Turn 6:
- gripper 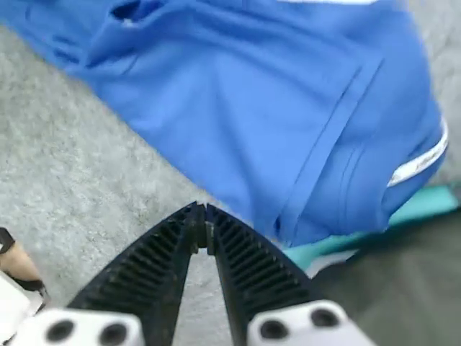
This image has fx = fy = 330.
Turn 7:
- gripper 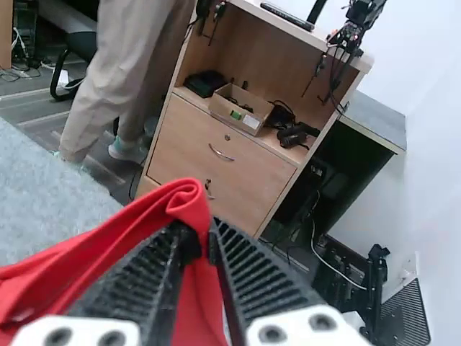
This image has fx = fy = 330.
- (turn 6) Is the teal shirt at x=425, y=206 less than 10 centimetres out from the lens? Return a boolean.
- False
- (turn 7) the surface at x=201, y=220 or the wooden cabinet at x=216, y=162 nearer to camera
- The surface at x=201, y=220
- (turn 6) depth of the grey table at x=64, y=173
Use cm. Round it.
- ~20 centimetres
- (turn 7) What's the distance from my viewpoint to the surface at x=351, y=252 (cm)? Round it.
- ~158 centimetres
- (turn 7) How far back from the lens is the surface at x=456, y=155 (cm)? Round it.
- ~117 centimetres
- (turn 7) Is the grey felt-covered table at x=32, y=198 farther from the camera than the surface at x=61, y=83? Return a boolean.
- False
